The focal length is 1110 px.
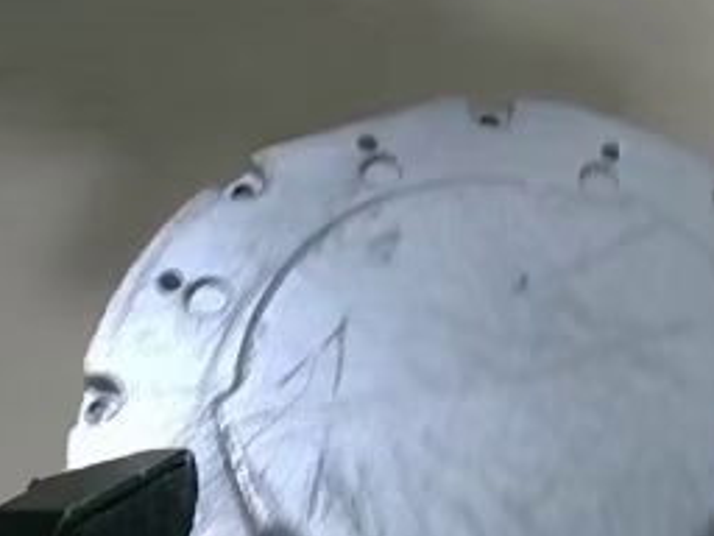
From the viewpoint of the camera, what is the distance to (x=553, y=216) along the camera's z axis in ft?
0.396

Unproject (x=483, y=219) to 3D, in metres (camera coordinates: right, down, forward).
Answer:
(0.014, -0.005, 0.122)

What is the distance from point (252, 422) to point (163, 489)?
16mm

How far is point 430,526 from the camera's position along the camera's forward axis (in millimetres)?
103

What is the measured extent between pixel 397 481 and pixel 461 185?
3.7 cm

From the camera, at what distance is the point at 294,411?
0.367 ft

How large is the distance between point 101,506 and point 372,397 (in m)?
0.034

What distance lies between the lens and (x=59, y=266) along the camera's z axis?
0.613ft

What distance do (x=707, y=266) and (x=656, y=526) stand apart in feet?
0.098

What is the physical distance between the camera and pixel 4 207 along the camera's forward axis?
0.195m

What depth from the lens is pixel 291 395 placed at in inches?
4.44

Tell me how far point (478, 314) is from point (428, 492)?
0.81 inches

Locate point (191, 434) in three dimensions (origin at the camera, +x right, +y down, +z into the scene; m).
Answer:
(-0.017, 0.017, 0.114)

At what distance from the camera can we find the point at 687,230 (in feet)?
0.401

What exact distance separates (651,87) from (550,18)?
25 millimetres

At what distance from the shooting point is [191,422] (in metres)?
0.114

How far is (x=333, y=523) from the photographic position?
10.5 cm

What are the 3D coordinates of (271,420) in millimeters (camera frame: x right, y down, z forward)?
(-8, 16, 112)
